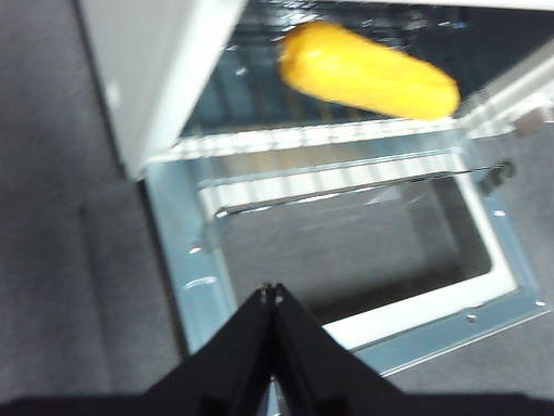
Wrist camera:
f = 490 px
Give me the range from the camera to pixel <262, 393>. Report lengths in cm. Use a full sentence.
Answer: Looking through the camera, pixel <262, 393> is about 10.6 cm away.
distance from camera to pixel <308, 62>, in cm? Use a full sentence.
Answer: The camera is separated from pixel <308, 62> by 27.9 cm.
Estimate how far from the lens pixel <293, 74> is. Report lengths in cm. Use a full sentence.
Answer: Measured from the camera, pixel <293, 74> is 29.0 cm away.
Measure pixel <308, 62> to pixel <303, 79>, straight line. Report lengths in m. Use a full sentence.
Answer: The distance from pixel <308, 62> to pixel <303, 79> is 0.012 m.
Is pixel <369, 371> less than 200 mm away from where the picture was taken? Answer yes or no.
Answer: Yes.
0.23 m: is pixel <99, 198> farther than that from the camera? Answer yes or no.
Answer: Yes.
